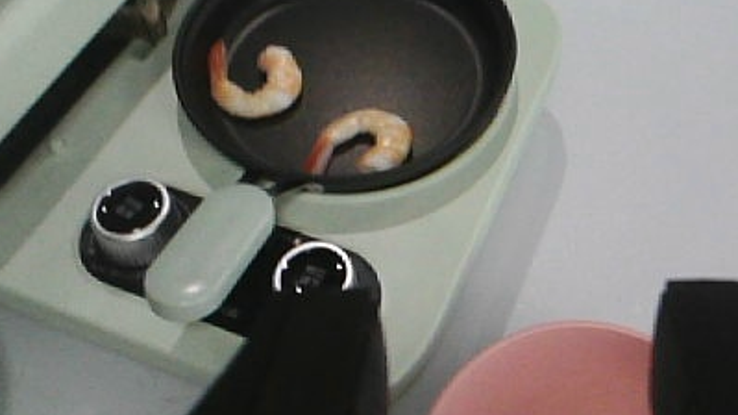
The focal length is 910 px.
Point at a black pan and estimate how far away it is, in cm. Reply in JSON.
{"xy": [394, 26], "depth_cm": 48.5}
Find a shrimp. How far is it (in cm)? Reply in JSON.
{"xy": [278, 91], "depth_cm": 44.2}
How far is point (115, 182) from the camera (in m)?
0.410
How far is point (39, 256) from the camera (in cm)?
38.4
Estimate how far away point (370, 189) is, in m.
0.409
